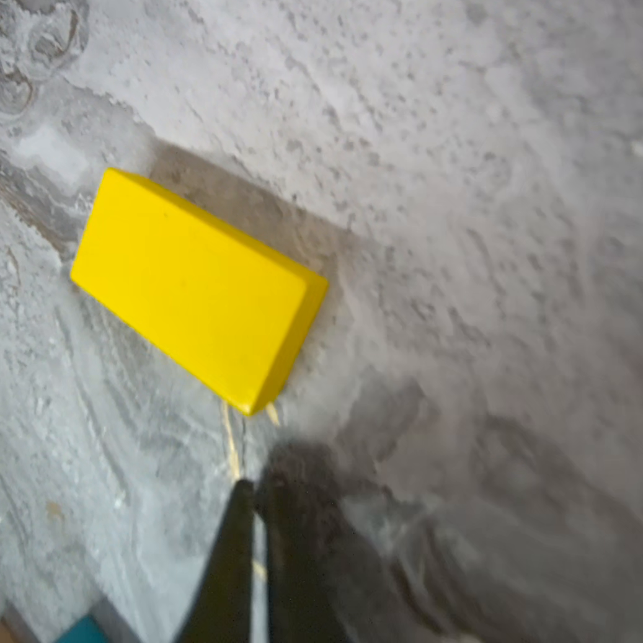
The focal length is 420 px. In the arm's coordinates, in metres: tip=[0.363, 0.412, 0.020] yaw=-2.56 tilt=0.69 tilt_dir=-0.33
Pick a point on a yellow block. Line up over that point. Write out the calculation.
Yellow block: at (195, 285)
Going straight down, the gripper lands at: (266, 503)
Gap right in the picture ≈ -0.010 m
Gap up in the picture ≈ 0.046 m
Picture right, in the arm's axes = (cos(yaw), sin(yaw)) = (cos(-2.56), sin(-2.56)) = (-0.836, -0.549)
Picture up, in the arm's axes = (-sin(yaw), cos(yaw)) = (0.549, -0.836)
Move = gap right × picture right + gap up × picture up = -0.010 × (-0.836, -0.549) + 0.046 × (0.549, -0.836) = (0.034, -0.033) m
New position = tip + move = (0.363, 0.412) + (0.034, -0.033) = (0.397, 0.379) m
Distance to move = √(0.034² + (-0.033)²) = 0.047 m
Already lined up (within 0.02 m)? 0.047 ≥ 0.02, so no
